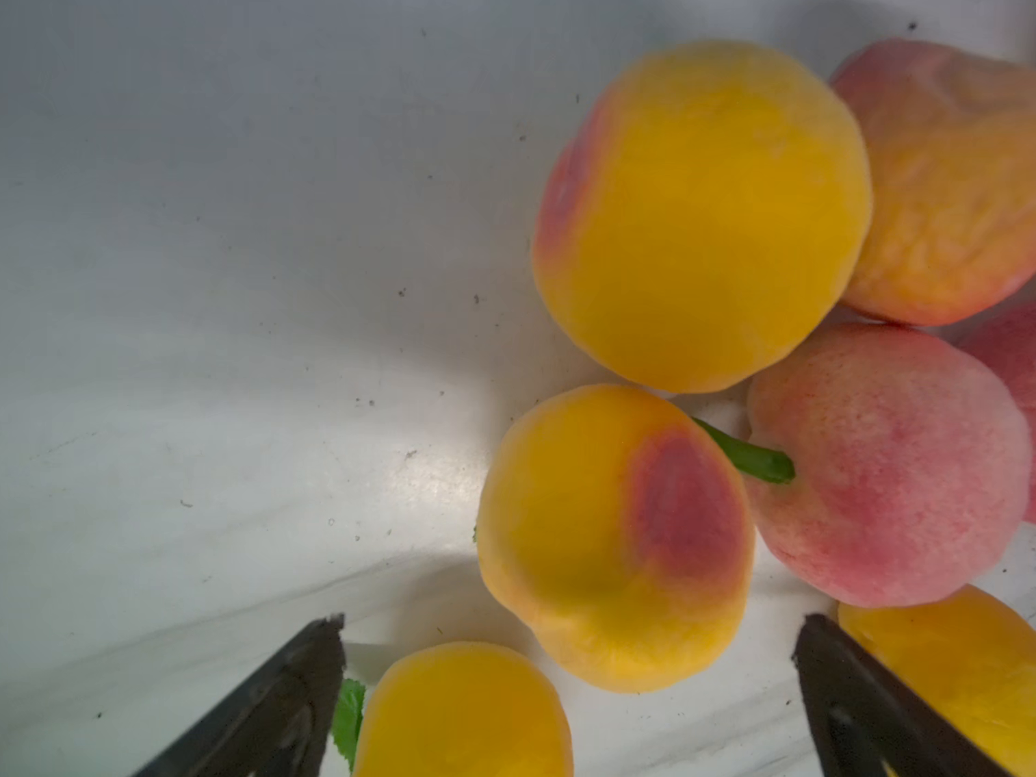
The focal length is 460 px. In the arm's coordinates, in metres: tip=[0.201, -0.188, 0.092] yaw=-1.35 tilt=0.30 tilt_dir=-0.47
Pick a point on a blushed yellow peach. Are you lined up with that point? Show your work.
Blushed yellow peach: at (610, 539)
Spot straight below the gripper: (545, 590)
Gap right in the picture: about 0.015 m
Gap up in the picture: about 0.012 m
Picture right, in the arm's axes = (cos(yaw), sin(yaw)) = (cos(-1.35), sin(-1.35)) = (0.219, -0.976)
Picture up, in the arm's axes = (-sin(yaw), cos(yaw)) = (0.976, 0.219)
Move = gap right * picture right + gap up * picture up = 0.015 * (0.219, -0.976) + 0.012 * (0.976, 0.219) = (0.015, -0.012) m
Target = tip + move = (0.201, -0.188) + (0.015, -0.012) = (0.216, -0.200) m
Distance to move = sqrt(0.015^2 + (-0.012)^2) = 0.019 m
Lined up (within 0.02 m)? 0.019 < 0.02, so yes
